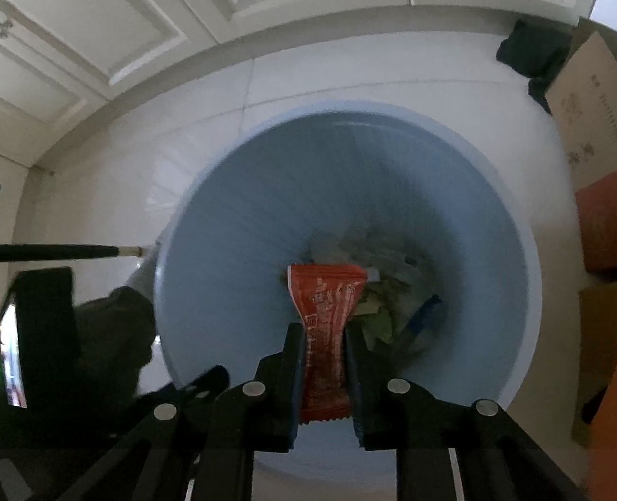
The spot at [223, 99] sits 55.7 centimetres from the camera.
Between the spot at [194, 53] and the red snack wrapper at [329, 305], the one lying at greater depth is the spot at [194, 53].
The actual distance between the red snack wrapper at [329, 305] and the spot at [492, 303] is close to 11.6 centimetres.
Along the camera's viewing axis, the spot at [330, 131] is 18.6 centimetres out.
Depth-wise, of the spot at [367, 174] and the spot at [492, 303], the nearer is the spot at [492, 303].
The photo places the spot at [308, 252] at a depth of 34.2 centimetres.
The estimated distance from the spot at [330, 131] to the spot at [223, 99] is 48.9 centimetres.
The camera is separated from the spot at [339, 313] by 11.7 centimetres.
